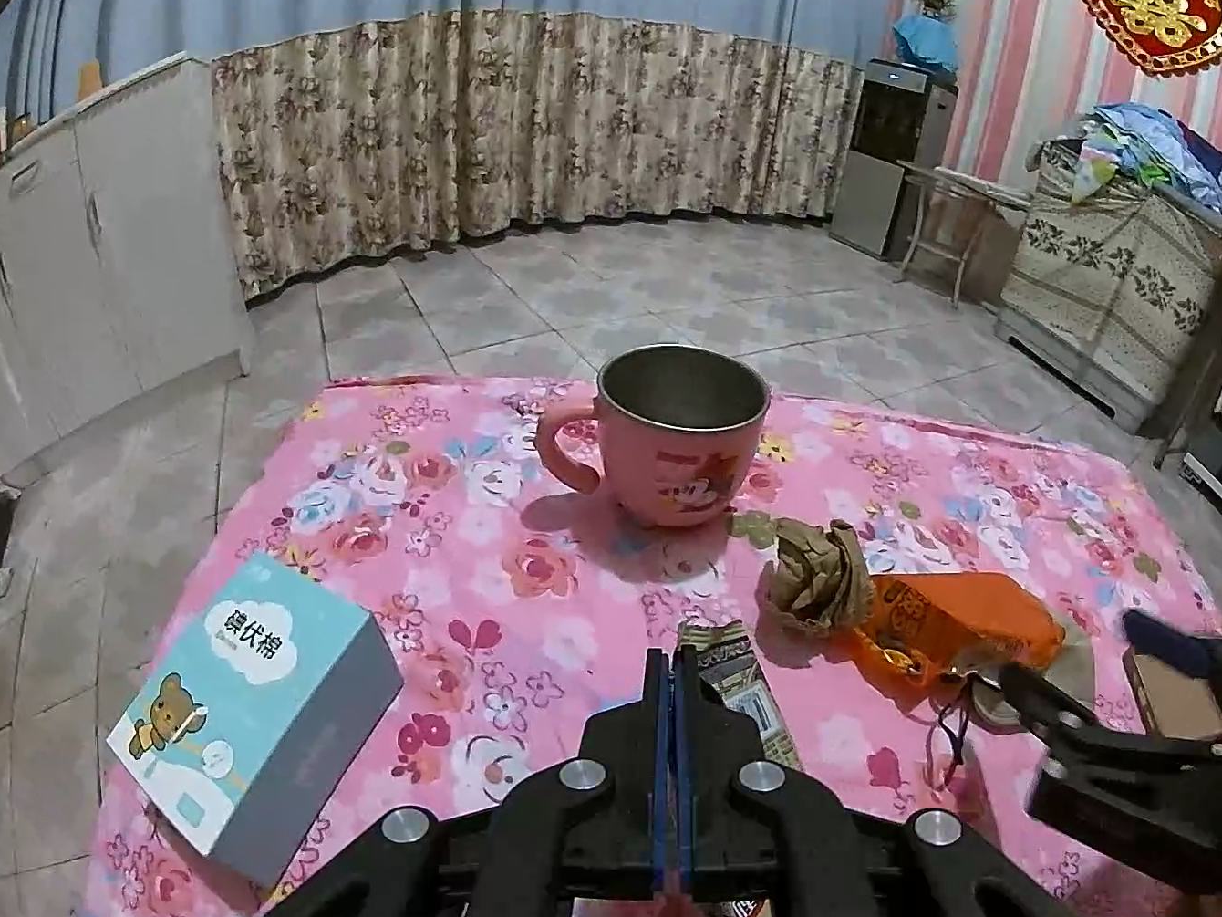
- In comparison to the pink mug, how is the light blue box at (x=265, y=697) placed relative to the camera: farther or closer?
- Closer
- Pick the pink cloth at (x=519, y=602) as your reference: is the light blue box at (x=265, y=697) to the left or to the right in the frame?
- Left
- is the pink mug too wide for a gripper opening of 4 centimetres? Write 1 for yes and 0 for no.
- 1
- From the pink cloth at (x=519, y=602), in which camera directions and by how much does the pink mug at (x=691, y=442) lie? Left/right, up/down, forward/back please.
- Right 7.5 centimetres, up 6.8 centimetres, back 1.2 centimetres
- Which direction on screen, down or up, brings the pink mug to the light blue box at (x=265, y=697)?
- Down
